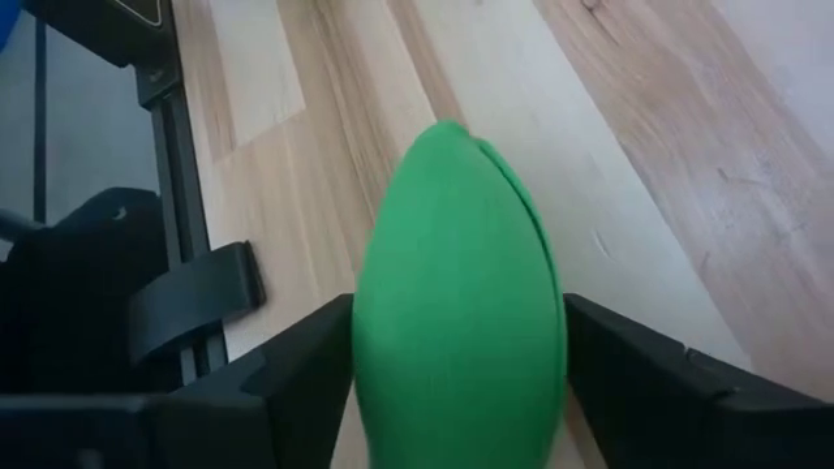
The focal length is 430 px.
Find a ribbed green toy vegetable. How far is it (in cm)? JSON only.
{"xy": [459, 310], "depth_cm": 7.6}
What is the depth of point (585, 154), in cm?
11.9
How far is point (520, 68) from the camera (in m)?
0.13
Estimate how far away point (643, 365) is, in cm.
7.1
